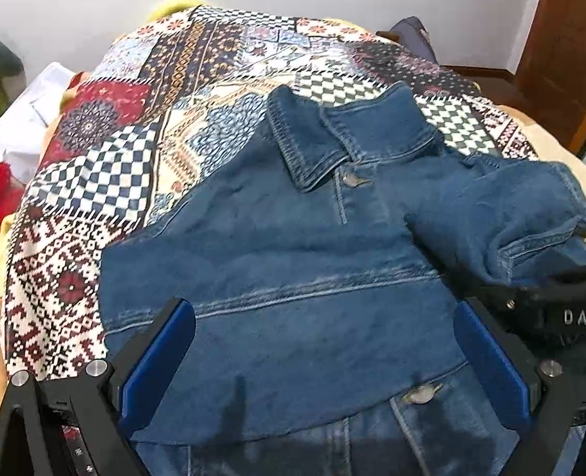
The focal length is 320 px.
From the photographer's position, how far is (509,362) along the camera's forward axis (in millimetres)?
66

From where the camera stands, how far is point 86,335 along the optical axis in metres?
0.263

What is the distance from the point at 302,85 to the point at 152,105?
263 mm

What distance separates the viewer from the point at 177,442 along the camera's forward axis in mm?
185

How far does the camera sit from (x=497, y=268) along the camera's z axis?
0.680ft

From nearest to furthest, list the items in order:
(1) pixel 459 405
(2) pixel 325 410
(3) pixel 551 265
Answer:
(1) pixel 459 405, (2) pixel 325 410, (3) pixel 551 265

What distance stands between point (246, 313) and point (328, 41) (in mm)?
587

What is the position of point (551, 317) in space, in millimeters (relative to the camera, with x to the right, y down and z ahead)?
(115, 40, 106)

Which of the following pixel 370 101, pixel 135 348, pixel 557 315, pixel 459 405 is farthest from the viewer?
pixel 370 101

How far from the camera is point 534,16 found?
123.9 cm

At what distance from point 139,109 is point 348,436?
53.0 cm

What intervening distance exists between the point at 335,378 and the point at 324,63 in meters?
0.419

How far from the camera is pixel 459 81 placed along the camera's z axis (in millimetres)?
470

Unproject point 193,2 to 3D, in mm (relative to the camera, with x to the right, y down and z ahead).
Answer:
(-465, -996, 1049)

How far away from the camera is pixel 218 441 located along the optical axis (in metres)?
0.181

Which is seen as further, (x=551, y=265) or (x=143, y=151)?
(x=143, y=151)

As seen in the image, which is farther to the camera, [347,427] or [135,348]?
[347,427]

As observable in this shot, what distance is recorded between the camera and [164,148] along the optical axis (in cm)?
35.8

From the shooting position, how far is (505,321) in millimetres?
160

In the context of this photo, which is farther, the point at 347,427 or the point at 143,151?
the point at 143,151

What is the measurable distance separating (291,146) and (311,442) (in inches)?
9.46

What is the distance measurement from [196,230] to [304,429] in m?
0.189

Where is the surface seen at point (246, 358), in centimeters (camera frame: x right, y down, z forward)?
(-3.3, 8.5, 21.2)
